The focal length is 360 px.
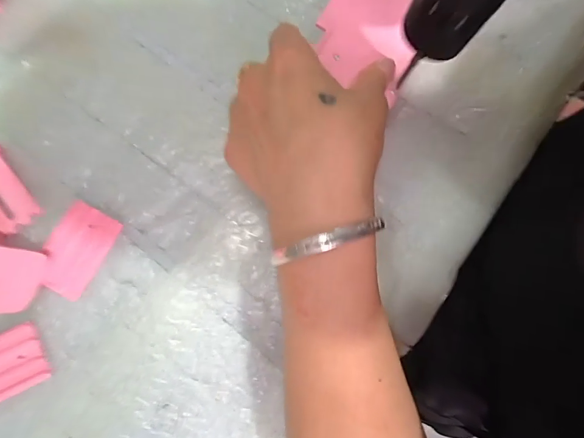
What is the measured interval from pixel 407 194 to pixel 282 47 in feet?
0.406

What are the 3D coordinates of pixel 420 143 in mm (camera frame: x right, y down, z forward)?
(90, -53, 248)

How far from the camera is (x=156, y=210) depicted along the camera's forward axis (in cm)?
23.5

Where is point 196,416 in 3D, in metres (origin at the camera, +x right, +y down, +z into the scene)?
(-0.057, 0.117, 0.210)

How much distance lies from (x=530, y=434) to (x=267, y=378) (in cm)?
18.8

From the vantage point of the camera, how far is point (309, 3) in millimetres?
270

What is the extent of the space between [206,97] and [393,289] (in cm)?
18.4

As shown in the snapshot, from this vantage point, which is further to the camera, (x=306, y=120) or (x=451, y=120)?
(x=451, y=120)

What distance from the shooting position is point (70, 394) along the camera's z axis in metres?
0.214

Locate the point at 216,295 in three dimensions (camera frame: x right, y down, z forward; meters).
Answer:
(-0.048, 0.048, 0.226)

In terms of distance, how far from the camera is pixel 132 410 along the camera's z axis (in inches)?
8.31

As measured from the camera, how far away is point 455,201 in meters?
0.238

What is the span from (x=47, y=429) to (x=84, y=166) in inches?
6.42

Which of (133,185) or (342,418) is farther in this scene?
(133,185)

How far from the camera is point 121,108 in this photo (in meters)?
0.253

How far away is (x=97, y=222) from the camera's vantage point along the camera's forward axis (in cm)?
23.3

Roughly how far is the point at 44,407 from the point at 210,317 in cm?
10.9

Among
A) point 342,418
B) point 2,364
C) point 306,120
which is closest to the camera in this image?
point 342,418

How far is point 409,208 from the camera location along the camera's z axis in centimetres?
23.7

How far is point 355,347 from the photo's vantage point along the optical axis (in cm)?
14.3

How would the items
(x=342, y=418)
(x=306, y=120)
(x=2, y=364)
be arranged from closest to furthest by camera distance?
(x=342, y=418) → (x=306, y=120) → (x=2, y=364)

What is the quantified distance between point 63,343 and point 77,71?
0.618 feet
